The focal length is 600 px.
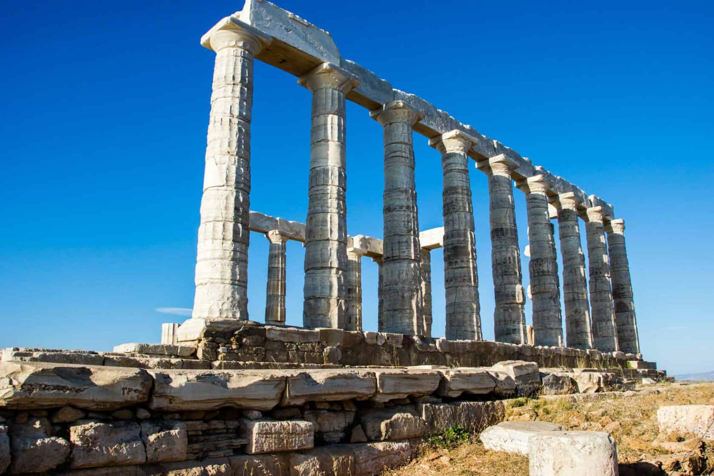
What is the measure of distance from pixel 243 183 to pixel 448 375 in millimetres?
6705

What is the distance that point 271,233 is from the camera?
83.1 ft

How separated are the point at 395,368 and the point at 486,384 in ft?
5.57

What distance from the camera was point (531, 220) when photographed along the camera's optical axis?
23.9 m

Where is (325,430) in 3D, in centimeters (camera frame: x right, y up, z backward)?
(-39, -236, -730)

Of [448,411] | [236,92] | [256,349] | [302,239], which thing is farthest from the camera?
[302,239]

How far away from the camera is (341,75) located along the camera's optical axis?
53.7ft

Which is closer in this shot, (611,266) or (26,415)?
(26,415)

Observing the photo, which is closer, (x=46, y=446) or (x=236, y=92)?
(x=46, y=446)

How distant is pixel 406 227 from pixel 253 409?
37.4ft

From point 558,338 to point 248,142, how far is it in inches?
569

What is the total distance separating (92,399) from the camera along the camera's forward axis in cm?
557

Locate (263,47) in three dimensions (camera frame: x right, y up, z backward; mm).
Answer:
(-2341, 4784, -14961)

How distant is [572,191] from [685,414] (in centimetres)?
1976

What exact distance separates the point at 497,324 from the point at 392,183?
669 centimetres

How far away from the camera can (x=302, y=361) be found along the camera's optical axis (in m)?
12.4

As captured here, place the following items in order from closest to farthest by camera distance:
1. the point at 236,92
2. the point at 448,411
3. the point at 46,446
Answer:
the point at 46,446 → the point at 448,411 → the point at 236,92

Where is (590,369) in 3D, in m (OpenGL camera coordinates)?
(6.08, -3.43, -15.48)

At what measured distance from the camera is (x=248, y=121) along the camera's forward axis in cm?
1394

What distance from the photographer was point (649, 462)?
674 cm

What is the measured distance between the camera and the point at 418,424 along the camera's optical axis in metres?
8.16

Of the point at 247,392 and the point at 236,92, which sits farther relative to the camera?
the point at 236,92

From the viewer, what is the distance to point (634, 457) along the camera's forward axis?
23.5 ft
